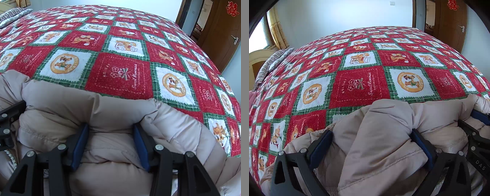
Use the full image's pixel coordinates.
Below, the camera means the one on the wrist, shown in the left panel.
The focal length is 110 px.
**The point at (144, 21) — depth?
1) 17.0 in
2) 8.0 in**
1

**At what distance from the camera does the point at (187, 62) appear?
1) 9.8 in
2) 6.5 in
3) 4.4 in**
1

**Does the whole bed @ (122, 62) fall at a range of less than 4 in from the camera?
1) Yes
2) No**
2

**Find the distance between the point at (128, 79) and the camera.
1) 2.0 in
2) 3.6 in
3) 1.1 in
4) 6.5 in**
4

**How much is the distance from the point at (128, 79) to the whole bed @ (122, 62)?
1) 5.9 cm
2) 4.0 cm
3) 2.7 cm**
2

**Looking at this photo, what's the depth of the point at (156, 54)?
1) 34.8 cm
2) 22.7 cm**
2

